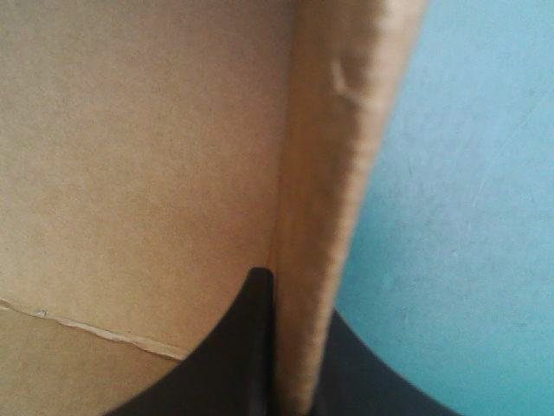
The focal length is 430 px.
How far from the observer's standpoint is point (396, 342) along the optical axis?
0.739 feet

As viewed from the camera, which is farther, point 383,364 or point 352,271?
point 352,271

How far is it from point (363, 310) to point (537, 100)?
0.441 feet

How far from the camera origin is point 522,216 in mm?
213

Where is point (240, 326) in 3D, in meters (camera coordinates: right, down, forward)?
(-0.007, 0.028, 0.087)

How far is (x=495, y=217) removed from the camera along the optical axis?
21.4cm

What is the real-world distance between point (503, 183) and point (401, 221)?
0.052m

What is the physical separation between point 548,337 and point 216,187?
0.593 feet

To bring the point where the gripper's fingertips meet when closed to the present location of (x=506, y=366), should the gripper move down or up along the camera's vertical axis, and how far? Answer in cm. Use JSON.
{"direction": "down", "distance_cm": 5.8}

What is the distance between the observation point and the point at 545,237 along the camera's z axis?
0.213 metres

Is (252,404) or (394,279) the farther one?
(394,279)

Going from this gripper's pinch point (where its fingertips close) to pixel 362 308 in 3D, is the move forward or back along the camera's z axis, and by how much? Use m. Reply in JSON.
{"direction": "forward", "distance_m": 0.104}

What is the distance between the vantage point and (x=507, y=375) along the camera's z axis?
0.717 ft

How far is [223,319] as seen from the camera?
0.091m

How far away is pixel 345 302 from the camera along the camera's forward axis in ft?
0.747

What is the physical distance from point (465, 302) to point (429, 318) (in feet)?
0.064

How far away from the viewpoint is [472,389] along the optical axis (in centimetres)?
22.2

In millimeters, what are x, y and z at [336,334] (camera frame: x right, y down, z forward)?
(12, 29, 85)

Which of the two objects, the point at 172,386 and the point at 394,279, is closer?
the point at 172,386

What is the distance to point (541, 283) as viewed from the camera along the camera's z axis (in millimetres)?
214

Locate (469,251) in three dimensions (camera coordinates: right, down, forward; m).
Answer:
(0.097, 0.032, 0.217)

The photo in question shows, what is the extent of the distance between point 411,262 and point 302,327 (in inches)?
5.78

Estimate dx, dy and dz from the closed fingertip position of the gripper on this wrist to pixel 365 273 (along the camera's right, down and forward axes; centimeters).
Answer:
(4.6, 1.3, 10.2)

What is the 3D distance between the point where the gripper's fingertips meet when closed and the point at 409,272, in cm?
12.0

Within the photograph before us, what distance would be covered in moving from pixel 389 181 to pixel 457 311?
2.95 inches
